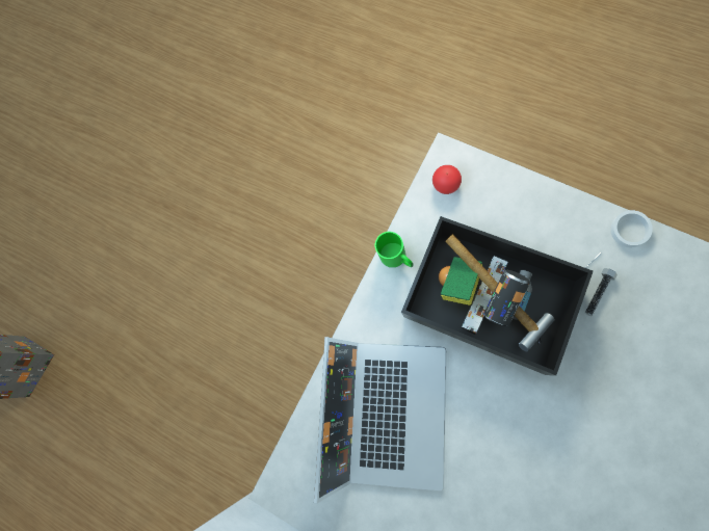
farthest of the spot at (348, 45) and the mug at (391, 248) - The spot at (348, 45).
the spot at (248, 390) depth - 1.98 meters.
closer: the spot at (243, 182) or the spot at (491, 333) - The spot at (491, 333).
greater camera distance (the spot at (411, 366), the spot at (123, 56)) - The spot at (123, 56).
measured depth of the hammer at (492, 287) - 1.22 meters.
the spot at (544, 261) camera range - 1.23 meters.
